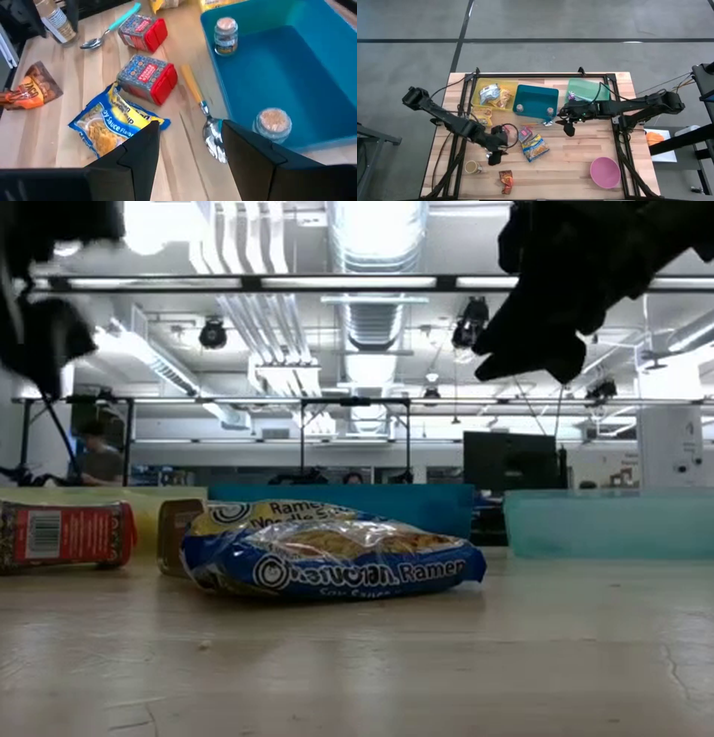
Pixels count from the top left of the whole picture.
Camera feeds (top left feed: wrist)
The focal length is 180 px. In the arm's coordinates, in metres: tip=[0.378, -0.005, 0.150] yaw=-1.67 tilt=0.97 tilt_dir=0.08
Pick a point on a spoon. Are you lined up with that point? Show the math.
Spoon: pixel (212, 133)
Going straight down, the gripper lands at: (217, 179)
Gap right in the picture: about 0.000 m
Gap up in the picture: about 0.061 m
Picture right, in the arm's axes = (cos(yaw), sin(yaw)) = (cos(-1.67), sin(-1.67)) = (-0.099, -0.995)
Picture up, in the arm's axes = (-sin(yaw), cos(yaw)) = (0.995, -0.099)
Move = gap right * picture right + gap up * picture up = 0.000 * (-0.099, -0.995) + 0.061 * (0.995, -0.099) = (0.061, -0.006) m
New position = tip + move = (0.378, -0.005) + (0.061, -0.006) = (0.439, -0.011) m
Distance to move = sqrt(0.061^2 + (-0.006)^2) = 0.061 m
Lined up (within 0.02 m)? 0.061 >= 0.02, so no
